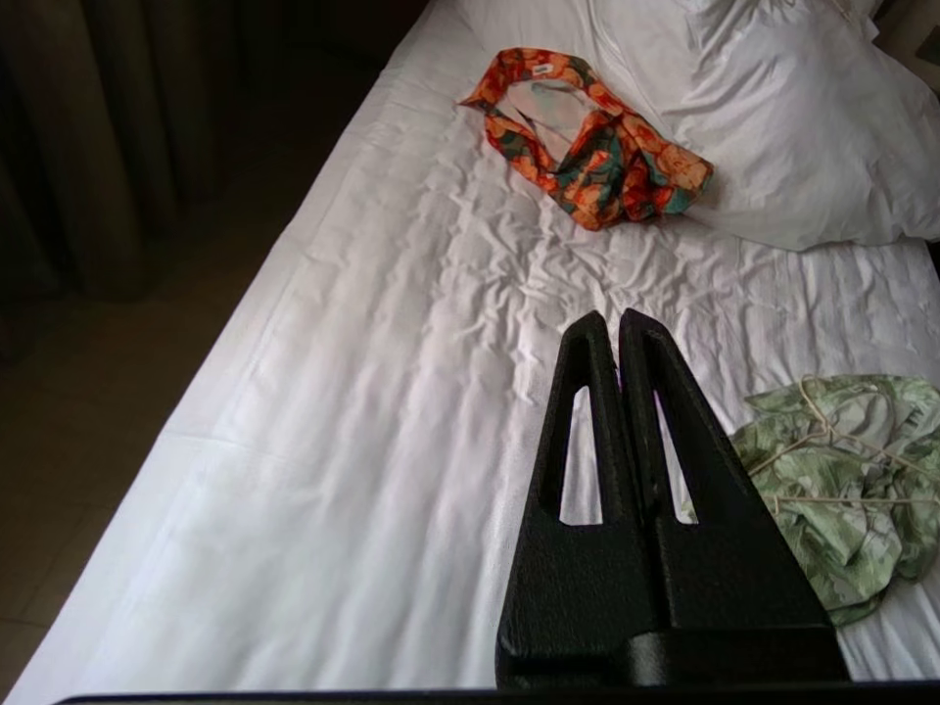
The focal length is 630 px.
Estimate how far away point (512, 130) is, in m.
1.092
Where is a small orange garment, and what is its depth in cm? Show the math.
Location: (619, 174)
Opposite edges: (544, 190), (618, 99)
Span in pixels = √((618 - 544)² + (190 - 99)²) = 117 px
Real span ≈ 19.9 cm
Depth = focal length · real span / span in pixels = 630 · 19.9 / 117 = 107.2 cm
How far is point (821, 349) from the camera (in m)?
1.044
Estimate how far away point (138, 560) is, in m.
0.552
